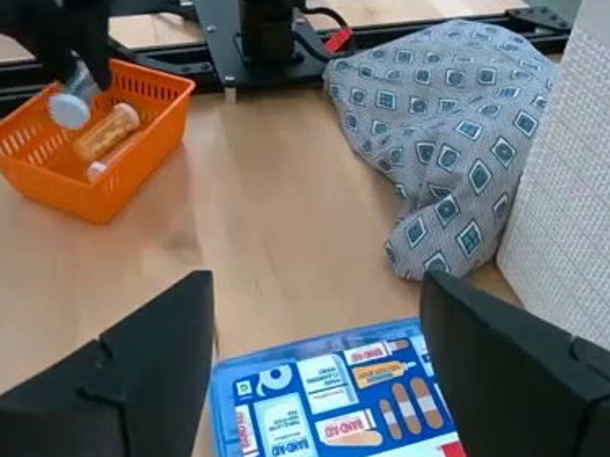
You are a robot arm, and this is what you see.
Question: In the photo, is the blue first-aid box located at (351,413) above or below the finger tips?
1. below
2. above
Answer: 1

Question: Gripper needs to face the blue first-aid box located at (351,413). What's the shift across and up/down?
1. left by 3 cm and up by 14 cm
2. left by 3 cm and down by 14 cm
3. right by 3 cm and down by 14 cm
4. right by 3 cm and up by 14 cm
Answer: 3

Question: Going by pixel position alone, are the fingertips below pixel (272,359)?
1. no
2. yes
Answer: 1

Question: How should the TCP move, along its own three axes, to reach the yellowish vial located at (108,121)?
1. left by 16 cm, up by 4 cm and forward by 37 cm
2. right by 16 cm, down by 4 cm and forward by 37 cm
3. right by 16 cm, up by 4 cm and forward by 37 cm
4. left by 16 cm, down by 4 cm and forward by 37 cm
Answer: 4

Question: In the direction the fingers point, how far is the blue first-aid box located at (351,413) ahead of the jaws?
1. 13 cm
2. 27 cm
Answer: 1

